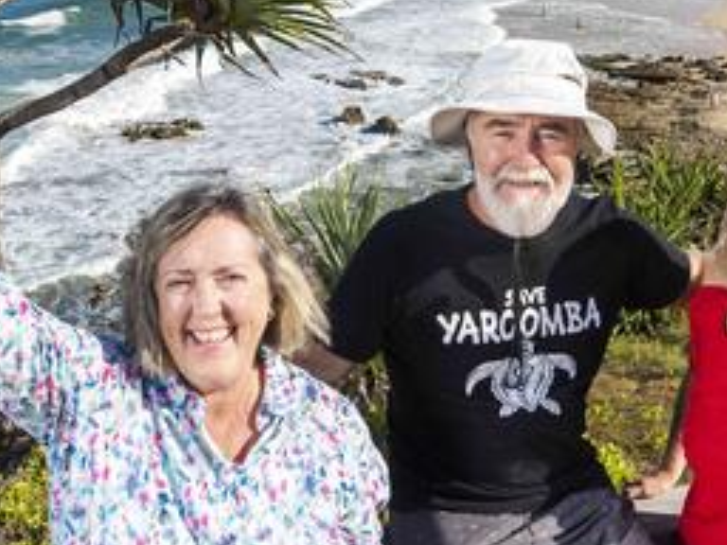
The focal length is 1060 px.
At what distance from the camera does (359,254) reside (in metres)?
2.52

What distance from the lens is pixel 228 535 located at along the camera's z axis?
176 centimetres

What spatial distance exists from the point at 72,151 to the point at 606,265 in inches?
716

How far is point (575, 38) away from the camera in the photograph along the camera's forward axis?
30.3m

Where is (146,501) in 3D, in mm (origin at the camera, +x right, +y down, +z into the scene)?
(-350, 372, 1745)

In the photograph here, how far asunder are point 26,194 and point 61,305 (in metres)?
5.11

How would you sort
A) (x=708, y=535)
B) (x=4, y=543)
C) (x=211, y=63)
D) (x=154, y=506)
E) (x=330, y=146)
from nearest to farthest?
1. (x=154, y=506)
2. (x=708, y=535)
3. (x=4, y=543)
4. (x=330, y=146)
5. (x=211, y=63)

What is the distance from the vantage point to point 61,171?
18439mm

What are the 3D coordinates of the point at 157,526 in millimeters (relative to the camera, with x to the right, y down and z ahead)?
(-331, 412, 1737)

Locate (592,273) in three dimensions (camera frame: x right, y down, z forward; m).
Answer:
(0.55, 0.00, 2.52)

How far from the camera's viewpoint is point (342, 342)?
8.07ft

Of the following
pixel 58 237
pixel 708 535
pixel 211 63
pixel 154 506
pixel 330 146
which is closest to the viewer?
pixel 154 506

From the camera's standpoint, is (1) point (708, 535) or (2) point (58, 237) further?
(2) point (58, 237)

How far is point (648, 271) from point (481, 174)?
0.48m

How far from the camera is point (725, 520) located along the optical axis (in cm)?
220

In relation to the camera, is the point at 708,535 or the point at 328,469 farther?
the point at 708,535

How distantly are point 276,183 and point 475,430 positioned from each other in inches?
593

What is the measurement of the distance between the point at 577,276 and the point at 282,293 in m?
0.83

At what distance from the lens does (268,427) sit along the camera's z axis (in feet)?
6.10

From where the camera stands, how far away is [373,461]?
198cm

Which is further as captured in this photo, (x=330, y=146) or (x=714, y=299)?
(x=330, y=146)

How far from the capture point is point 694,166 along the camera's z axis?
9504 millimetres

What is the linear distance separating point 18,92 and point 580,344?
2439 cm
